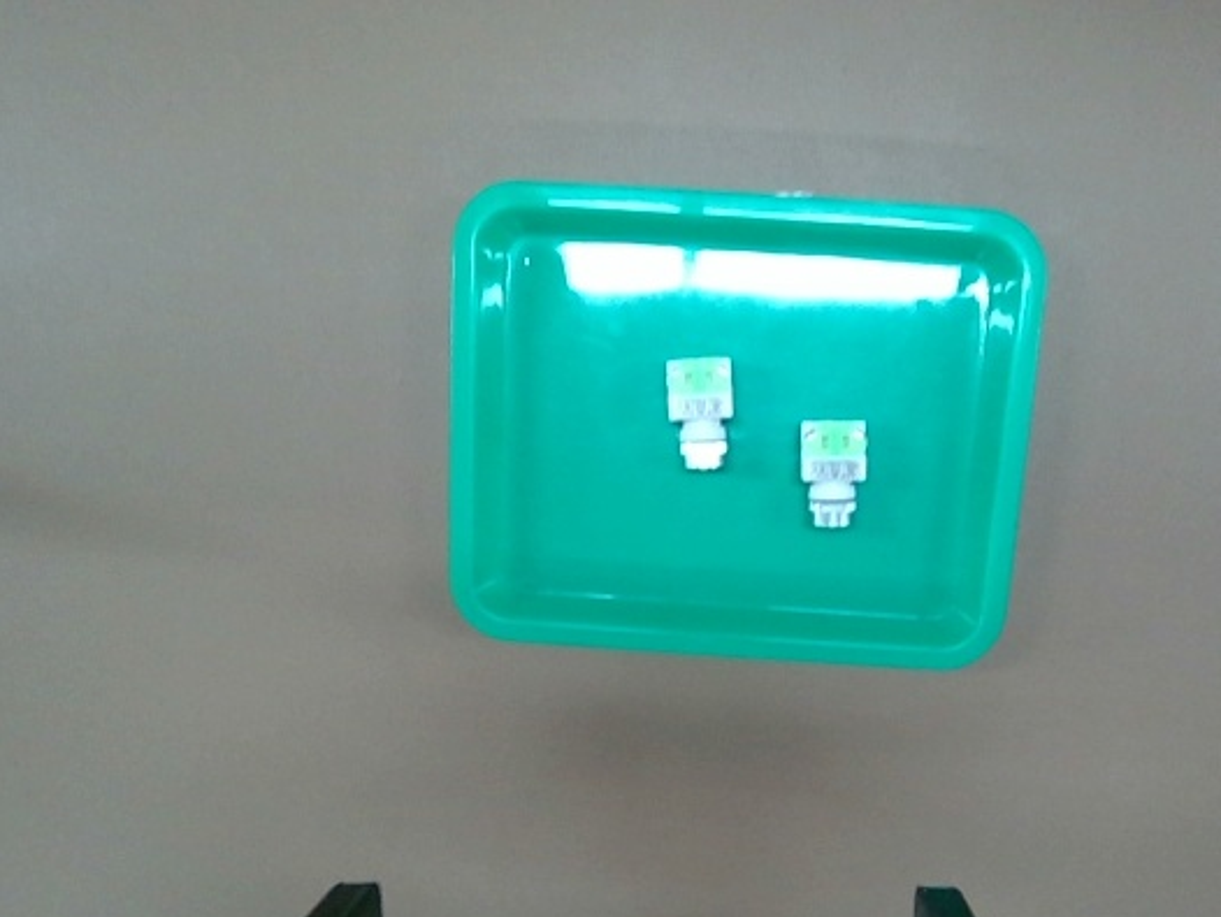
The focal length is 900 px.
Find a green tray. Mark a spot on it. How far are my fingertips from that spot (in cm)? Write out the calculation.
Where the fingertips would meet: at (651, 907), depth ≈ 16.4 cm
Green tray: at (878, 314), depth ≈ 52.8 cm
Forward = object depth − fingertip depth = 52.8 − 16.4 = 36.4 cm
Right of the fingertips ≈ 11.0 cm
Down from the fingertips ≈ -21.1 cm
Total distance = √(forward² + right² + down²) = √(36.4² + 11.0² + (-21.1)²) = 43.5 cm
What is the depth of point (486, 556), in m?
0.548
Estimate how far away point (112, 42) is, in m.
0.510
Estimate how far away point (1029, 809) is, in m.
0.585
